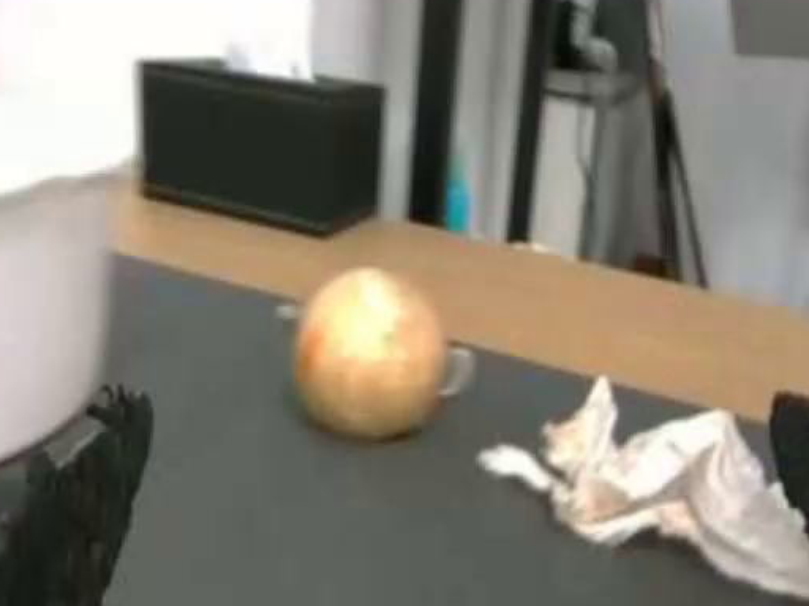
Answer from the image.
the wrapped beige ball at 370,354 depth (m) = 0.362
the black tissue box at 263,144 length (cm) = 22.9
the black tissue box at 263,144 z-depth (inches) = 27.3
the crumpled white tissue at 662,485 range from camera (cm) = 32.8
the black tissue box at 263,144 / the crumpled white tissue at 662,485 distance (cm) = 48.3
